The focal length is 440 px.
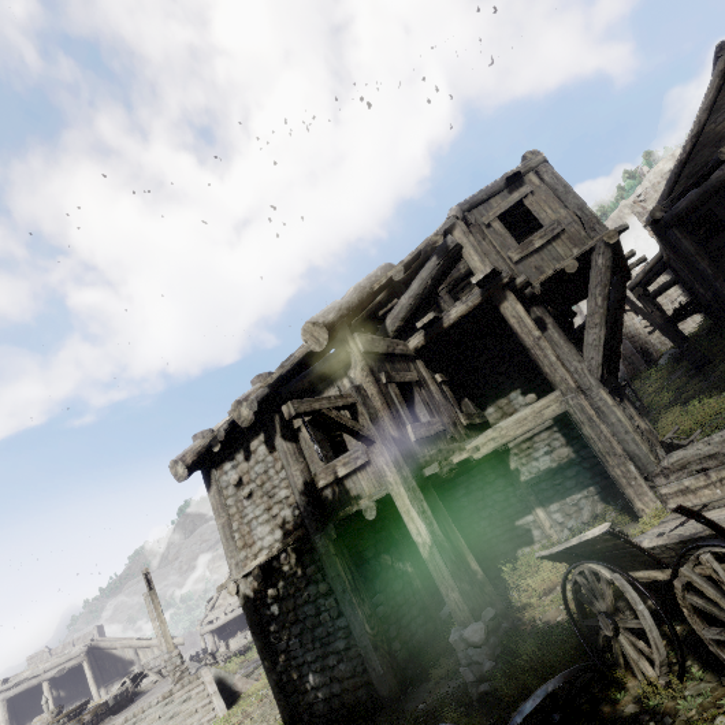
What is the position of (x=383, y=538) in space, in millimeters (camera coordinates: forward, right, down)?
(9175, 457, 3804)

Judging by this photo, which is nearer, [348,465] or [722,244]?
[348,465]

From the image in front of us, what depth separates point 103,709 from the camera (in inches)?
703

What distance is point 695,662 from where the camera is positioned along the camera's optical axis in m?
3.58

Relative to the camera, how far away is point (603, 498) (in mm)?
9758

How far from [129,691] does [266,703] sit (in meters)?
10.4

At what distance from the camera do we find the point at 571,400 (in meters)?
8.16

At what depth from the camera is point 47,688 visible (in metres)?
27.1

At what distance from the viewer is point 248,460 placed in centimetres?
958

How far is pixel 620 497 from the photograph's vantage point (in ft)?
29.8

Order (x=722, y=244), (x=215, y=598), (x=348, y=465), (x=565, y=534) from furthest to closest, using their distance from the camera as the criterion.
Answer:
(x=215, y=598) → (x=722, y=244) → (x=565, y=534) → (x=348, y=465)

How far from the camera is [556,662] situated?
451cm

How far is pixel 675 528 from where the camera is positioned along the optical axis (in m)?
4.46

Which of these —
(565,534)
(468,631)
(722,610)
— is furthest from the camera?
(565,534)

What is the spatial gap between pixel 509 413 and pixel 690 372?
623 inches

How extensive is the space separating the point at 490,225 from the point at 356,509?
321 inches

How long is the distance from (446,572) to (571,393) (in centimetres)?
446

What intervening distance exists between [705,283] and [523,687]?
16.0m

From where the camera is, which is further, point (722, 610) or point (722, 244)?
point (722, 244)

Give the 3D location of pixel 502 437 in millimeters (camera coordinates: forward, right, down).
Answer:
(8868, 2887, 1557)

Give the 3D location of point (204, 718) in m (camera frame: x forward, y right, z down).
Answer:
(15.22, -5.76, 13.02)

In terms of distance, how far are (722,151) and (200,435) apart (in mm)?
17157

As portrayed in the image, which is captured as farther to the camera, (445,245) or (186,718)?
(186,718)
